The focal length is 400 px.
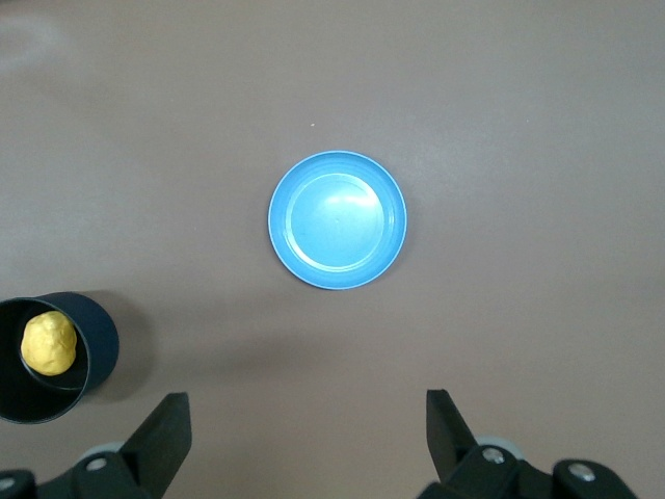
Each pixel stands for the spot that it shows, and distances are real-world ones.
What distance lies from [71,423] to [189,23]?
0.63 metres

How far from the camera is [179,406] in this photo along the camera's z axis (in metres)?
0.14

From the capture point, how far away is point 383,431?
2.021 ft

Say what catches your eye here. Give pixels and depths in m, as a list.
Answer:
- pot (99, 355): 0.548 m

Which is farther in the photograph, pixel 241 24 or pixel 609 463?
pixel 609 463

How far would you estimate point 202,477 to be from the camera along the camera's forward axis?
62.1 centimetres

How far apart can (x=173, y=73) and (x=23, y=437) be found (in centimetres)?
60.1

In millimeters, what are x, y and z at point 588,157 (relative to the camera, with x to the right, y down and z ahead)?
(375, -139, 589)

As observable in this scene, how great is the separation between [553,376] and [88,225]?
739 mm

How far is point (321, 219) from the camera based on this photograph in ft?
1.94

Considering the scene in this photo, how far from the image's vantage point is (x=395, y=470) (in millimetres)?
619

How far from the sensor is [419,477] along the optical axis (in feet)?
2.04

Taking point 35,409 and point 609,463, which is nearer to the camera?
point 35,409

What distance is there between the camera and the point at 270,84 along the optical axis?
0.58 metres

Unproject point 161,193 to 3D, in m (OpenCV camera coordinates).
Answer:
(-0.257, -0.085, 0.594)

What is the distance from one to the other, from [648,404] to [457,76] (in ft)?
1.90

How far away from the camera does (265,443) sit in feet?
2.03
